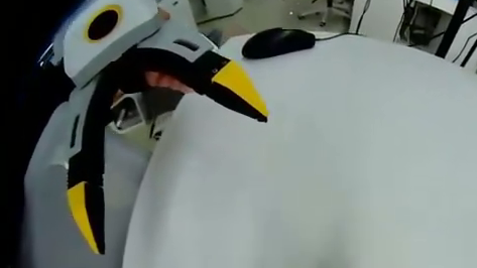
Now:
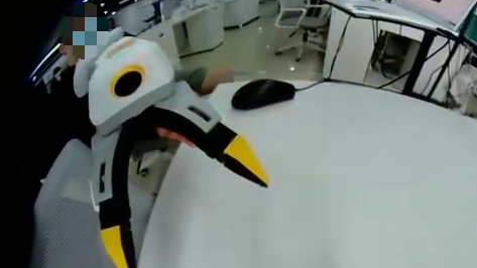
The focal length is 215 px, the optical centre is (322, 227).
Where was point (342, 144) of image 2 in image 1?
[368, 97]
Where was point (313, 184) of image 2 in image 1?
[330, 140]
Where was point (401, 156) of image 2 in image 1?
[437, 119]
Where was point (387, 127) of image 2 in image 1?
[421, 86]
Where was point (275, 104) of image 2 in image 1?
[292, 53]
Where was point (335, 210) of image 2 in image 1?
[356, 172]
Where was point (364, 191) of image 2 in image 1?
[393, 153]
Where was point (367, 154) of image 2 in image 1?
[397, 111]
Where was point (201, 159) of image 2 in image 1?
[201, 112]
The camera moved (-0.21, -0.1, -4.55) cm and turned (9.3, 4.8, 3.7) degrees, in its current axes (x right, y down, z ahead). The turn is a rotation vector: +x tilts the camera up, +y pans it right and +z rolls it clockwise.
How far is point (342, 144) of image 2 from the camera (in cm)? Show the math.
Match in image 1: (368, 97)
Lens distortion: too large to triangulate
Depth ~ 28.3 cm
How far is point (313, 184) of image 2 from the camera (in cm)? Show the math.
Match in image 1: (330, 140)
Lens distortion: too large to triangulate
Depth ~ 25.2 cm
